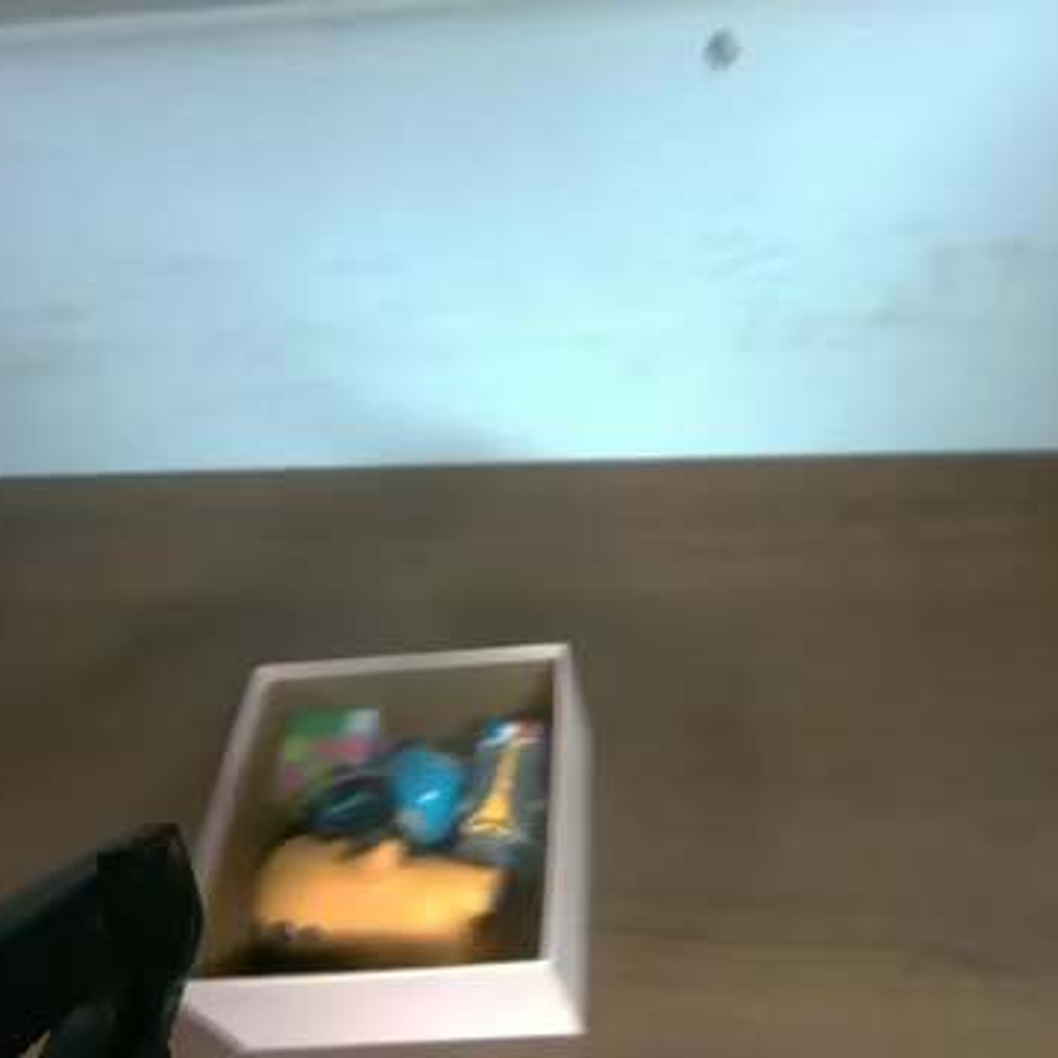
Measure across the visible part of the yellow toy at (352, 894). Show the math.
True size ≈ 12.8 cm
Edges: (259, 883), (489, 912)
Size in the image = √((489 - 259)² + (912 - 883)²) = 232 px
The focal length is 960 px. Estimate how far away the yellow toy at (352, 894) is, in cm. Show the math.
Depth = focal length · true size / size in the image = 960 · 12.8 / 232 = 53.0 cm
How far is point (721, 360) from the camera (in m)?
0.751
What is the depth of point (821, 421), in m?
0.788
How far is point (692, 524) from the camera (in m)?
0.770
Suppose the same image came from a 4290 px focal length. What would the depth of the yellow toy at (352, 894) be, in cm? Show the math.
Depth = focal length · true size / size in the image = 4290 · 12.8 / 232 = 236.7 cm
